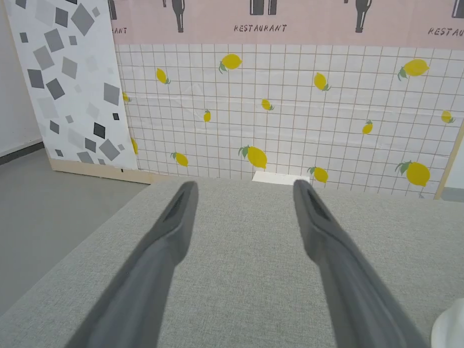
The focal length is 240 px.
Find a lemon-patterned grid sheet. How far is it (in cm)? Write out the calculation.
Pixel: (338, 114)
Endpoints: (126, 106), (460, 125)
Span in pixels = sqrt((460 - 126)^2 + (125 - 106)^2) = 335 px
Real span: about 123.9 cm
Distance from the camera = focal length * real span / span in pixels = 240 * 123.9 / 335 = 88.8 cm
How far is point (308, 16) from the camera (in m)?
0.753
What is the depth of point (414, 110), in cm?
79.0
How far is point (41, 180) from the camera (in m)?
1.261
